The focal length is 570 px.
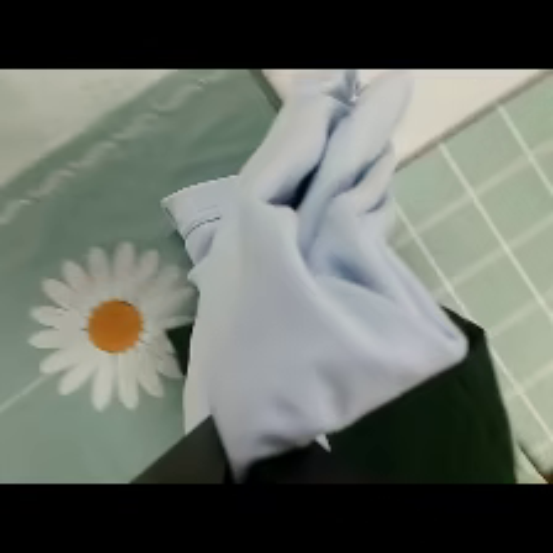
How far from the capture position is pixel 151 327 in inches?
16.39

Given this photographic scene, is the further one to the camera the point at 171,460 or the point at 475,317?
the point at 475,317

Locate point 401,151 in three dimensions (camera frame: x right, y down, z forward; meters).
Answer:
(0.123, -0.119, 0.433)

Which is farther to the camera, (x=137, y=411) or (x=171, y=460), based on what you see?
(x=137, y=411)

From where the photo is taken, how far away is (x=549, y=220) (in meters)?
0.439

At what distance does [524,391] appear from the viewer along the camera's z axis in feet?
1.439

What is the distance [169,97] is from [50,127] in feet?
0.296

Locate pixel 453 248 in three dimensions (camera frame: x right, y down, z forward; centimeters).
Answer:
(16.4, -4.6, 43.5)

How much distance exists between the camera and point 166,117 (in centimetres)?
42.1

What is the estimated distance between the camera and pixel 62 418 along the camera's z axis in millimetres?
414

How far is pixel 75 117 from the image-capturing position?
1.379 ft

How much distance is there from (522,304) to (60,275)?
35.1 centimetres

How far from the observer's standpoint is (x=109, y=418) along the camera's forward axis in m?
0.416

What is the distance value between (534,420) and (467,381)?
0.072 metres

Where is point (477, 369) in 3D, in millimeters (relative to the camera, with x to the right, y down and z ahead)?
(176, 45, 419)

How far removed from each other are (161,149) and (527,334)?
313mm

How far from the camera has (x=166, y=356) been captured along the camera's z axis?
0.418 meters

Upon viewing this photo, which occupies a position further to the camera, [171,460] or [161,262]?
[161,262]

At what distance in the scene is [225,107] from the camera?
0.423 metres

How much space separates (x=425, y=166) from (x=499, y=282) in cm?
10.6

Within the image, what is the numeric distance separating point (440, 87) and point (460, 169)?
0.064m
